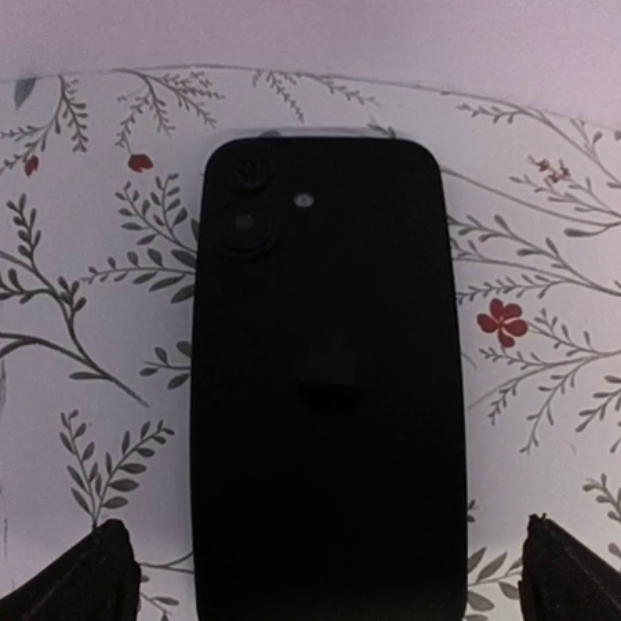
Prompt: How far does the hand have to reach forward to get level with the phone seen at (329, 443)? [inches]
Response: 1.1

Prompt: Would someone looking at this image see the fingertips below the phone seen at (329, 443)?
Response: yes

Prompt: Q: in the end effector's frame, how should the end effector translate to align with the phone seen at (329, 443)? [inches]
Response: right: 0.0 and up: 0.3

